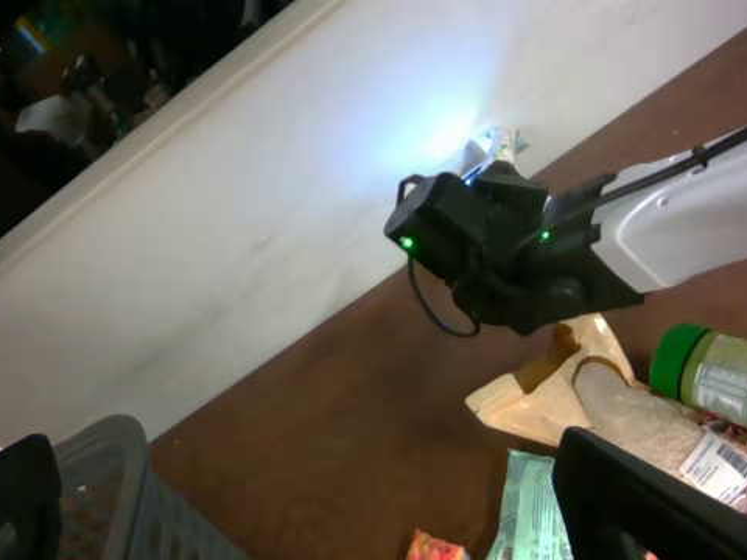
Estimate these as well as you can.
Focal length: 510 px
<question>Rotating the image by a half turn, which half holds the jar, right or left?</question>
<answer>Left.</answer>
<question>From the camera's view, which side of the jar, left or right, is nearer to the gripper?</question>
<answer>Left.</answer>
<question>After a horizontal flip of this photo, the gripper would be on which side of the green lid: right or left?</question>
<answer>Right.</answer>
